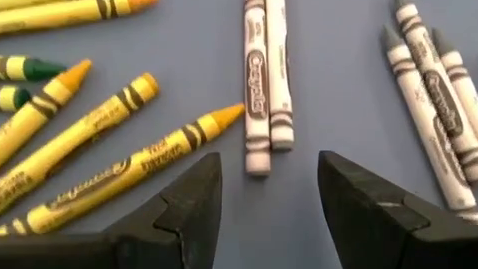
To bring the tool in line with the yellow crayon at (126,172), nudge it left.
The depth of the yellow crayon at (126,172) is 4.2 inches.
